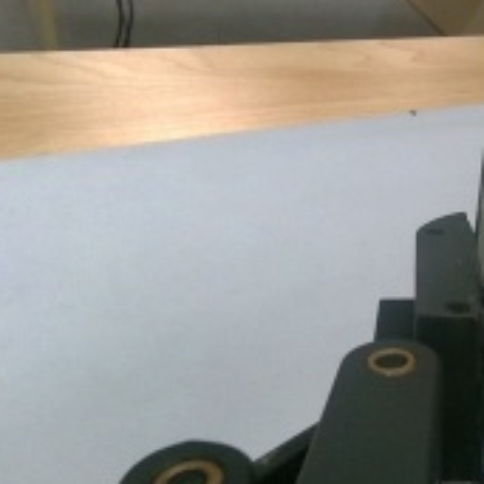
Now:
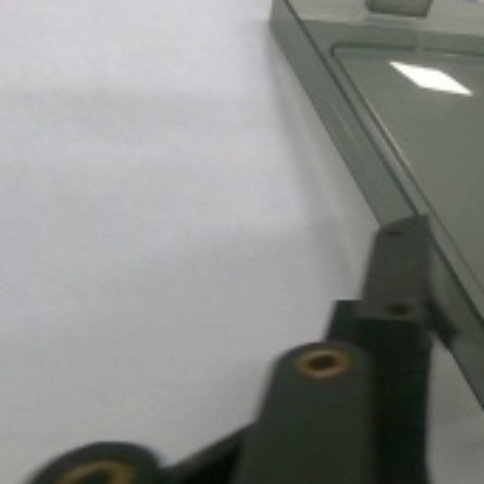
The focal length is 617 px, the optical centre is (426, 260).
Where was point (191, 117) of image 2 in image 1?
[186, 295]
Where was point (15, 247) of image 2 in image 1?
[62, 428]
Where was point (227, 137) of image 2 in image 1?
[216, 305]
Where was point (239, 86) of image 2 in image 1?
[221, 260]
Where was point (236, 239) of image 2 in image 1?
[231, 388]
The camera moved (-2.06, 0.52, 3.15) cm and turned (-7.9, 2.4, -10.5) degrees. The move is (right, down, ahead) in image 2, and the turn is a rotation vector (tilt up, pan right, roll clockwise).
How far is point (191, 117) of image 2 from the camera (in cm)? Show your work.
Same point in image 1: (186, 295)
Lens distortion: small
Without the rotation = (186, 295) rotated by (7.9, -2.4, 10.5) degrees = (160, 162)
Parallax in y = 162 - 117 = 45 px
Pixels from centre = 162 - 260 = -98 px
Depth = (focal length * move down - pixels from centre * move ahead) / parallax = (617 * 0.52 - (-98) * 3.15) / 45 = (320.84 - (-308.7)) / 45 = 629.54 / 45 = 14.0 cm
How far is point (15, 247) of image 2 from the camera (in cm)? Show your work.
Same point in image 1: (62, 428)
Lens distortion: too large to triangulate
Depth ~ 10.6 cm
